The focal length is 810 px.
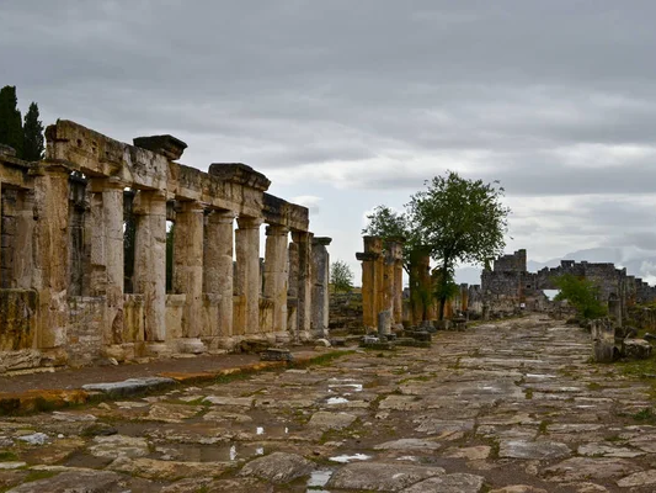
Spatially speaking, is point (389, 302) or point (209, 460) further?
point (389, 302)

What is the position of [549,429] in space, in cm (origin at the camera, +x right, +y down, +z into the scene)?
(212, 175, 770)

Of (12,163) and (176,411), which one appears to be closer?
(176,411)

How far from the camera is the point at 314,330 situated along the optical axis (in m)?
23.6

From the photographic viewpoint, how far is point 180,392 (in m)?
10.2

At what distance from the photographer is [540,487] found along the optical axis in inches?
210

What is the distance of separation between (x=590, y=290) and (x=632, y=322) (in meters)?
7.75

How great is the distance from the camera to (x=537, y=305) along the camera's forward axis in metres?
69.4

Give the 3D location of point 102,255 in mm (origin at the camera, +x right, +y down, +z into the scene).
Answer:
(-3802, 156, 13716)

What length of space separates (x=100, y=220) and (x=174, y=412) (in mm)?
6238

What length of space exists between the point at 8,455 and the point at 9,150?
8633 mm

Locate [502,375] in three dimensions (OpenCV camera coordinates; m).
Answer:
(2.96, 2.18, 13.64)

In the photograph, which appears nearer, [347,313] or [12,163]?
[12,163]

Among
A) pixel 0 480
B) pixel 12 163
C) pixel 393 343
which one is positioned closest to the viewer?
pixel 0 480

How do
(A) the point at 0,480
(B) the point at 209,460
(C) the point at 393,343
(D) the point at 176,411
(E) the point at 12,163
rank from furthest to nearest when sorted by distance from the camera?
(C) the point at 393,343 → (E) the point at 12,163 → (D) the point at 176,411 → (B) the point at 209,460 → (A) the point at 0,480

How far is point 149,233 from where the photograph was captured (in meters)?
15.0

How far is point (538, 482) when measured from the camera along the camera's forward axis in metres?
5.48

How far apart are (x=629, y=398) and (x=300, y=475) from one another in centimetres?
578

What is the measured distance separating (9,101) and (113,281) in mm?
21661

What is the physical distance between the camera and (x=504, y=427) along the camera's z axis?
7.87 meters

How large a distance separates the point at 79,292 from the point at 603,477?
17.4 metres

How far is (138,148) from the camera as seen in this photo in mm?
14489

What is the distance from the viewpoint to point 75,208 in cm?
2081
